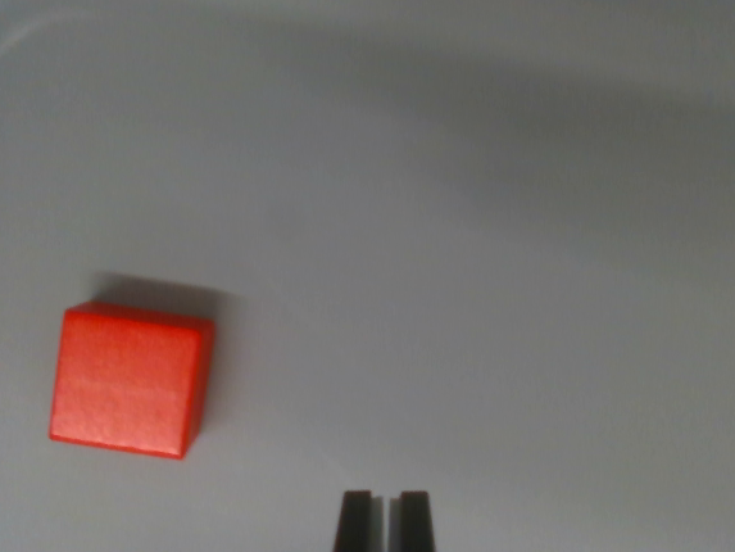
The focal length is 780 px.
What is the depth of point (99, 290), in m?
0.277
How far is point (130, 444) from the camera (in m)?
0.259
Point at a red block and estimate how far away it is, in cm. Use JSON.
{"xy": [130, 379], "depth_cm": 25.7}
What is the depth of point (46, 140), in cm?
27.3
